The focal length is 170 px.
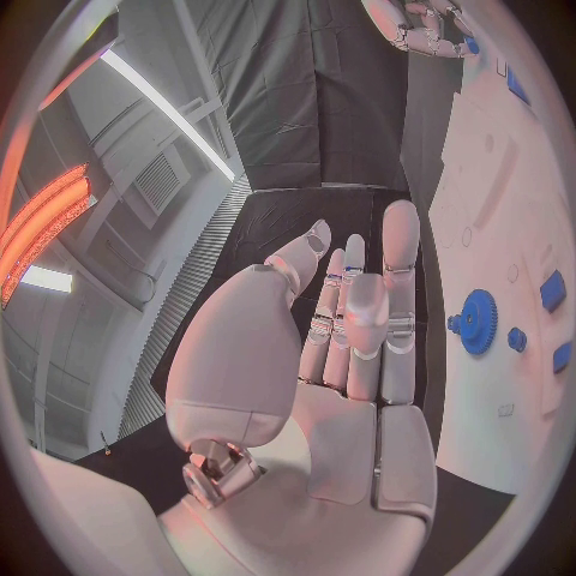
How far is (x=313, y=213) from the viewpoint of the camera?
3.504 ft

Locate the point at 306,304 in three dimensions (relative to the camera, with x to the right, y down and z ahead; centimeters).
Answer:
(7.8, 6.0, 82.3)

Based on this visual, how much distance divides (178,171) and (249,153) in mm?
1118

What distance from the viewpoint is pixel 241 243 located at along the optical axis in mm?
1160

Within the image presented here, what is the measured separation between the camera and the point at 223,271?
1.109 metres

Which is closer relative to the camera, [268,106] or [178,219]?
[268,106]

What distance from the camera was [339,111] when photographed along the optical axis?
76.7cm

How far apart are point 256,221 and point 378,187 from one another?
3.124ft

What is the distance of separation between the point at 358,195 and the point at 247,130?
0.903 m

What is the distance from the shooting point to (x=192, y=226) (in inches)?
60.22

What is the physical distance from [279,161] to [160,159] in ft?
4.617

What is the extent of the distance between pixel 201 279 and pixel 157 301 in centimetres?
58.3

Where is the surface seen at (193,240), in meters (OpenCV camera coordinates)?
(-0.973, -0.390, 1.444)

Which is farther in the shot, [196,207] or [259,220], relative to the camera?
[196,207]

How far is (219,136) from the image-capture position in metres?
2.163

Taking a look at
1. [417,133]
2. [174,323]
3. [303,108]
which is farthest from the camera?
[174,323]

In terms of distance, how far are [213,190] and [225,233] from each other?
81.0 cm

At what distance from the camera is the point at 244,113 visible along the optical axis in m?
0.895

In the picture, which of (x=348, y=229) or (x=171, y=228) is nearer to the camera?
(x=348, y=229)

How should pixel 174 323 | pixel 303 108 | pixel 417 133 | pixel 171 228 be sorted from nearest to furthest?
pixel 417 133 < pixel 303 108 < pixel 174 323 < pixel 171 228

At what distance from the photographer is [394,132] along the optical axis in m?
0.730

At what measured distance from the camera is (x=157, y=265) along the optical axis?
1384mm

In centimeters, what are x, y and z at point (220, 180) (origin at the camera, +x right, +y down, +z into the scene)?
(-88.7, -109.0, 177.1)
